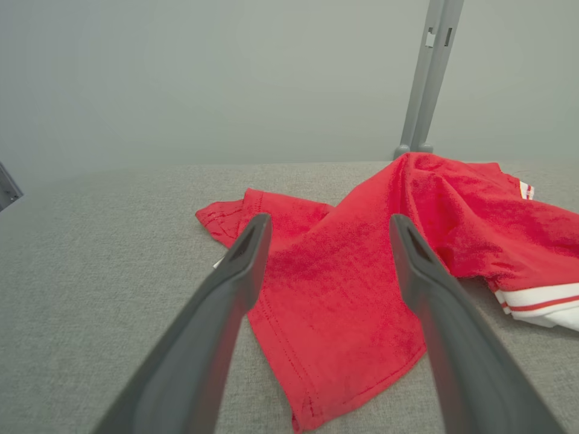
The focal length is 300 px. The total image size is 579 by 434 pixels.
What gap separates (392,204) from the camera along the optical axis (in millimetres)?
239

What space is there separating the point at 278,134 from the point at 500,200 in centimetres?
50.2

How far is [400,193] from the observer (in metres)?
0.240

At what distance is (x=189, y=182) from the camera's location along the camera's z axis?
35.8cm

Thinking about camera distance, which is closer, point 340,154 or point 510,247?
point 510,247

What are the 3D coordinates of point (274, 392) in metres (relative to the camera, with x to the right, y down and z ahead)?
(-0.009, 0.106, 0.181)

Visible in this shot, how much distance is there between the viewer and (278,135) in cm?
66.1

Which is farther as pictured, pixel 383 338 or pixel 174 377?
pixel 383 338

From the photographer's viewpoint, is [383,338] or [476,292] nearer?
[383,338]

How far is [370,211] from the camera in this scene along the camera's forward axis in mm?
235

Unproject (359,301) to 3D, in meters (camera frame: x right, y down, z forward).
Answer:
(0.051, 0.061, 0.211)

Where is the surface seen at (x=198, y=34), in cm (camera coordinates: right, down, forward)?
(-16.4, -33.1, 53.3)

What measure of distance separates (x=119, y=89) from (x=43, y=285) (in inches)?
18.72

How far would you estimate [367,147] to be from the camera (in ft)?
2.243

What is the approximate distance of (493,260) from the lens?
194mm

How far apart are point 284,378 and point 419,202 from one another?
16.7 cm

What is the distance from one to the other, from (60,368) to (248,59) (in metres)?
0.542

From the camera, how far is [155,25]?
0.523 metres

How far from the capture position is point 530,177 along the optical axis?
353 millimetres

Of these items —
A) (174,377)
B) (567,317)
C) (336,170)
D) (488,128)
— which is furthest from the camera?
(488,128)

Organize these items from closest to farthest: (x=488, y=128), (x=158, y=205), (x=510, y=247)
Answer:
(x=510, y=247), (x=158, y=205), (x=488, y=128)

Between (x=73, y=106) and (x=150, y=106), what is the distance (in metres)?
0.149

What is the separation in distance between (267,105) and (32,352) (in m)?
0.538
